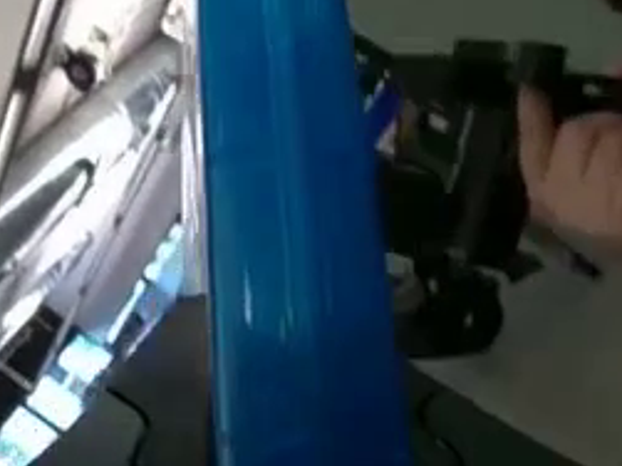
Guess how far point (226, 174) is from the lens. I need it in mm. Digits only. 68
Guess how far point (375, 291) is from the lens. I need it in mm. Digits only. 64
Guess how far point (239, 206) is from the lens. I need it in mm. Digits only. 67
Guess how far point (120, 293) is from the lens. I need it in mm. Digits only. 4921
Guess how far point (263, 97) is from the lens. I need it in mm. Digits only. 71
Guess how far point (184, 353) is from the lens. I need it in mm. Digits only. 84
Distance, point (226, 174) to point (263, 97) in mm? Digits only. 8
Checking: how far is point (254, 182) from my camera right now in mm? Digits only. 68
